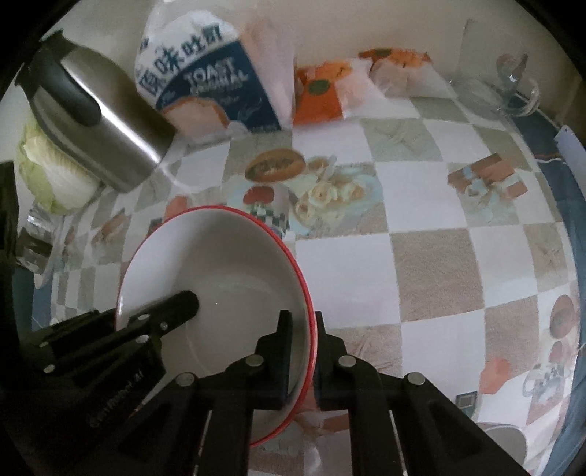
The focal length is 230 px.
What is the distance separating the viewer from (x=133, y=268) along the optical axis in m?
0.105

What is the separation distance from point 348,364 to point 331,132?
7.44 inches

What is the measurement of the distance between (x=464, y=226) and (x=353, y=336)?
11.7 centimetres

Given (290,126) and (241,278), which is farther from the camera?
(290,126)

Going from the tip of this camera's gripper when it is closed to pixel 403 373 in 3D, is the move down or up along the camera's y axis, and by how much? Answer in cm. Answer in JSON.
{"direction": "down", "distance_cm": 3.8}

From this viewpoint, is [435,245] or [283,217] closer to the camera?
[435,245]

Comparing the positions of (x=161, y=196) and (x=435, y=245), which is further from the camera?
(x=161, y=196)

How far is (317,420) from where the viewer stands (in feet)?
0.397

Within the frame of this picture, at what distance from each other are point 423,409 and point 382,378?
0.072ft

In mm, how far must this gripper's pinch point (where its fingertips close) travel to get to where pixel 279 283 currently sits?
24

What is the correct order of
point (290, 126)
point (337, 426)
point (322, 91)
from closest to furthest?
1. point (337, 426)
2. point (322, 91)
3. point (290, 126)

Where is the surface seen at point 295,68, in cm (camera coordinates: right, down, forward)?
(-0.2, -19.6, 17.1)

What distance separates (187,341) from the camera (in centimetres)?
13.9

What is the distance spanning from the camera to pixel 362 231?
15.1 cm

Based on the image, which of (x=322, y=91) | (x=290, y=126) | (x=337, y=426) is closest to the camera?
(x=337, y=426)

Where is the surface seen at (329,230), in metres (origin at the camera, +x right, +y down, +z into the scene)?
(0.023, -0.019, 0.156)

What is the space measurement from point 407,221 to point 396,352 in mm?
90

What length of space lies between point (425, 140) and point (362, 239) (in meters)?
0.122

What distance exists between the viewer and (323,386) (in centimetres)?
6.7

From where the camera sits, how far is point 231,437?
0.043 m

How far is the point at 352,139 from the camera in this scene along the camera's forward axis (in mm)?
176

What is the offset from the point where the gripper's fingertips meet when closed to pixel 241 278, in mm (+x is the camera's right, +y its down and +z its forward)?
(-38, -23, 17)

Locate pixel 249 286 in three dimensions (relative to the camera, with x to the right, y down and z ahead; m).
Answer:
(-0.031, 0.019, 0.144)

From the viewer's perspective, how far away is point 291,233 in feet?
0.530

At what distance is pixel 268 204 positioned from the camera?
173 millimetres

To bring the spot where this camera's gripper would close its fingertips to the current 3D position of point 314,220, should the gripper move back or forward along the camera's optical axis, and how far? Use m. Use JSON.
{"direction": "forward", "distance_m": 0.031}

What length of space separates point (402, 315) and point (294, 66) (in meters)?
0.241
